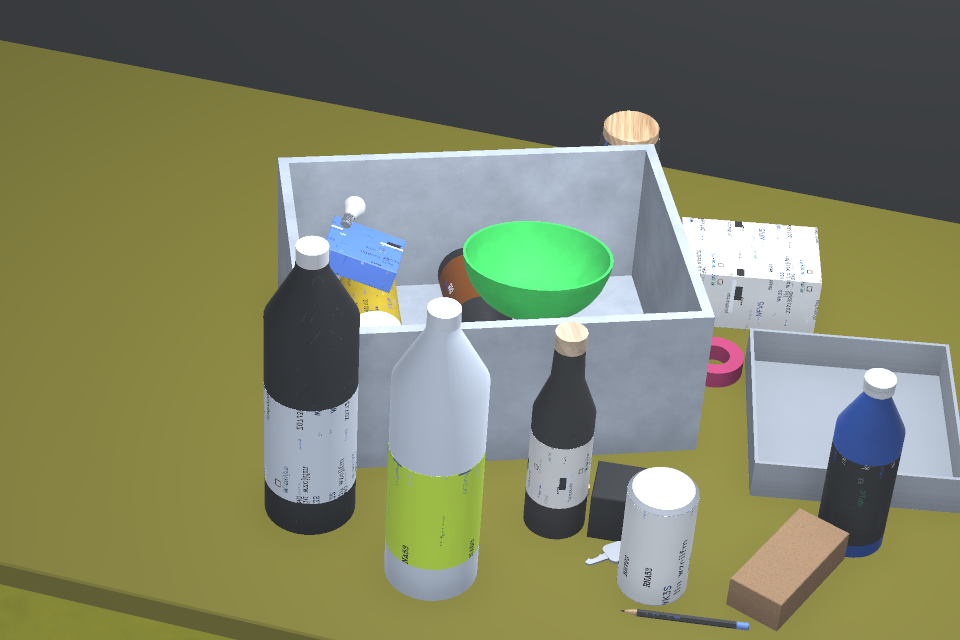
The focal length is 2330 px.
- In this photo, does the key at (607, 554) lie less than 2.8 metres from the point the shot was taken from? (yes/no)
= yes
- Measure how much further back pixel (383, 15) is relative to the bottle at (864, 464). (in meters) Round it. Number only.
= 0.6
- is pixel (776, 489) closer than 5 metres to the camera
(yes/no)
= yes
- Quick check: how far is pixel (486, 203) from the bottle at (864, 464)? (in meters) Round it. Number only.
= 0.5
- What's the camera depth reading for the box at (787, 569)? (in meters) Round it. Number only.
= 2.2
- Can you tell how far the bulb at (352, 210) is from the camera? (in meters) Round it. Number only.
= 2.4
- How much distance separates the camera from pixel (754, 249)? (in meters) Round it. Number only.
= 2.5
